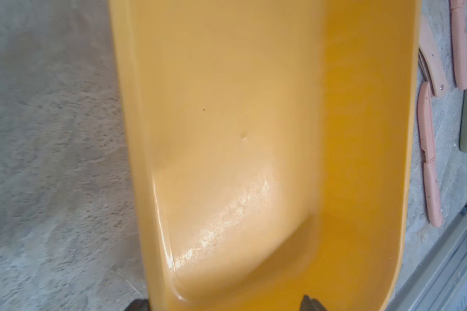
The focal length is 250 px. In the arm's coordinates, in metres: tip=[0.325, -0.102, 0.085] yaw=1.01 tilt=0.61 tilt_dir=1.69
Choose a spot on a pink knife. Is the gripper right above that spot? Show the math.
Pink knife: pixel (426, 138)
Spot straight below the gripper: (175, 240)
Gap right in the image ≈ 0.292 m
Gap up in the image ≈ 0.057 m
Image right, in the arm's axes = (cos(yaw), sin(yaw)) = (cos(1.01), sin(1.01)) = (0.532, 0.847)
Image up, in the arm's axes = (-sin(yaw), cos(yaw)) = (-0.847, 0.532)
Move = gap right × image right + gap up × image up = 0.292 × (0.532, 0.847) + 0.057 × (-0.847, 0.532) = (0.107, 0.278) m
New position = tip + move = (0.325, -0.102) + (0.107, 0.278) = (0.432, 0.176) m
Distance to move = √(0.107² + 0.278²) = 0.298 m
Lined up (within 0.02 m)? 0.298 ≥ 0.02, so no
